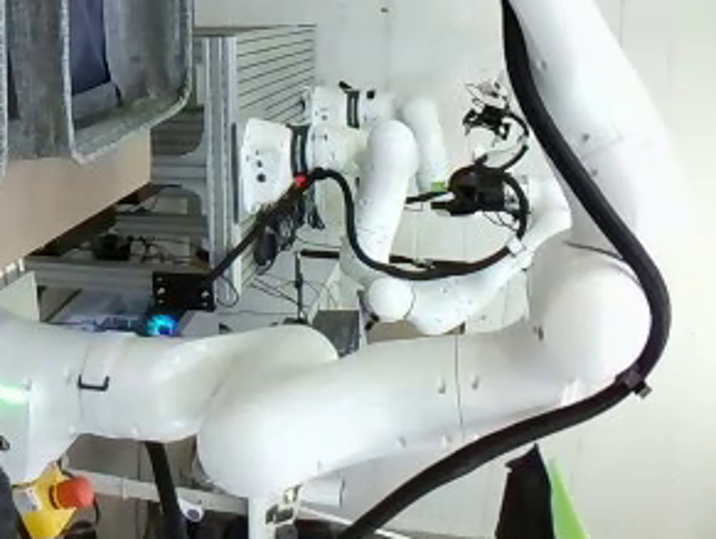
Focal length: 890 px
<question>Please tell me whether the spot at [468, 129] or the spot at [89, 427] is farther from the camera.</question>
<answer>The spot at [468, 129]</answer>
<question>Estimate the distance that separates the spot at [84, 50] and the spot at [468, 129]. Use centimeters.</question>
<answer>215 cm</answer>
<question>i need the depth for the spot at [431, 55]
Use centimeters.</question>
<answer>355 cm</answer>
